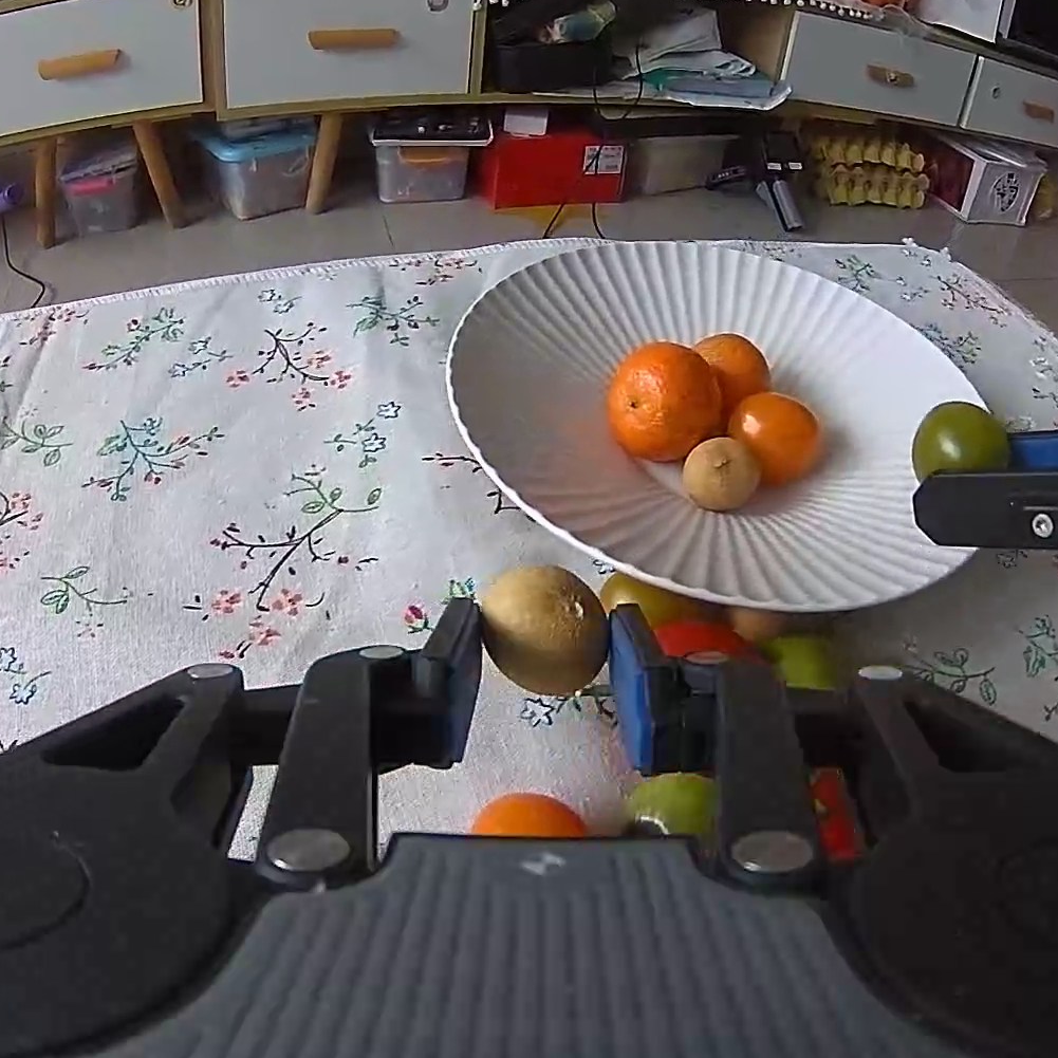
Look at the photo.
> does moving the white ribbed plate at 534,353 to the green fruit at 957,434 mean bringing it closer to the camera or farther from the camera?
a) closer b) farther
a
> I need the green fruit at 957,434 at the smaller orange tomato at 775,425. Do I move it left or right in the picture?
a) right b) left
b
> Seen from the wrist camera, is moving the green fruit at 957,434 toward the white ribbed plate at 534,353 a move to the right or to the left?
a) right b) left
b
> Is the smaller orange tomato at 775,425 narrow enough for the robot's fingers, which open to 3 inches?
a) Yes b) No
a
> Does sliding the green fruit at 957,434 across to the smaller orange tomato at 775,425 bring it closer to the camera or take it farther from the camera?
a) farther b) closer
a
